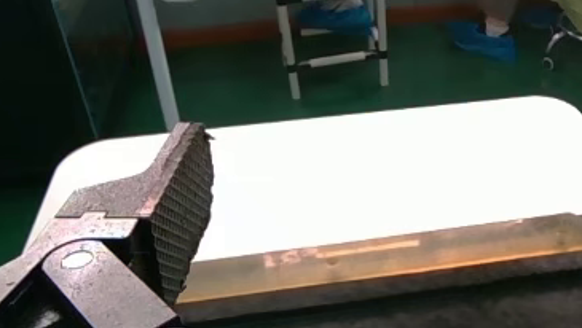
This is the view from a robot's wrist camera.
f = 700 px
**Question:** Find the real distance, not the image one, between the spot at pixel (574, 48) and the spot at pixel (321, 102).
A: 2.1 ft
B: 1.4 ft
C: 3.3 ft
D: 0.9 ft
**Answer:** C: 3.3 ft

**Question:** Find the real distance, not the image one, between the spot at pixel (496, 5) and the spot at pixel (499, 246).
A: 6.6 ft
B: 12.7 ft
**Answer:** A: 6.6 ft

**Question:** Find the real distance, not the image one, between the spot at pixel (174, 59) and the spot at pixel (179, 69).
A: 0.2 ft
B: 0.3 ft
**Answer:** B: 0.3 ft

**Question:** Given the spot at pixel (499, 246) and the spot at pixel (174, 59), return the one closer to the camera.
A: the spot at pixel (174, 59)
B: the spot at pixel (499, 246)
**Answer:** B: the spot at pixel (499, 246)

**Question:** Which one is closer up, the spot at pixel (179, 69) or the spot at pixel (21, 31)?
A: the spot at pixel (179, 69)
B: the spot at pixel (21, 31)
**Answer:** B: the spot at pixel (21, 31)

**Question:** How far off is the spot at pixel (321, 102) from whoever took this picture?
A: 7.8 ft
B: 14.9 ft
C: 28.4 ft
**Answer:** A: 7.8 ft

